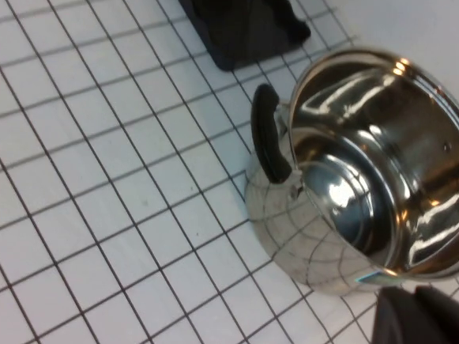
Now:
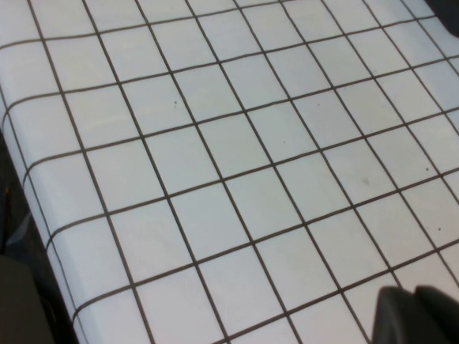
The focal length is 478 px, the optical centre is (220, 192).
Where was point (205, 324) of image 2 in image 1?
[17, 326]
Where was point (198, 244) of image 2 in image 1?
[9, 267]
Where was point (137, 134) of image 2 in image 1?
out of view
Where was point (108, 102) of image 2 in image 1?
out of view
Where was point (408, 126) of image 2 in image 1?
[180, 151]
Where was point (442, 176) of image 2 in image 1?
[202, 190]
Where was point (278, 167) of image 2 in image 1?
[75, 196]
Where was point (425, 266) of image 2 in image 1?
[184, 260]
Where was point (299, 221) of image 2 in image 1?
[92, 238]
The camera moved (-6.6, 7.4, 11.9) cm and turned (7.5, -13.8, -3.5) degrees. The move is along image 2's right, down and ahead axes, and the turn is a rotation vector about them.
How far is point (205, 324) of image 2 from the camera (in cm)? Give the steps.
Same point in image 1: (17, 326)
Lens distortion: small
With the camera's turn undone = (17, 326) rotated by (-7.5, 13.8, 3.5) degrees = (128, 375)
Shift in x = 128 - 205 = -77 px
Pixels from centre = 128 - 220 = -92 px
Depth = (focal length * move right - pixels from centre * move ahead) / shift = (478 * (-6.6) - (-92) * 11.9) / (-77) = (-3154.8 - (-1094.8)) / (-77) = -2060 / (-77) = 26.8 cm
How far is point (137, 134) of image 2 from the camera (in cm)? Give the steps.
Same point in image 1: out of view, so can't triangulate
Depth by eye ~ 32.4 cm
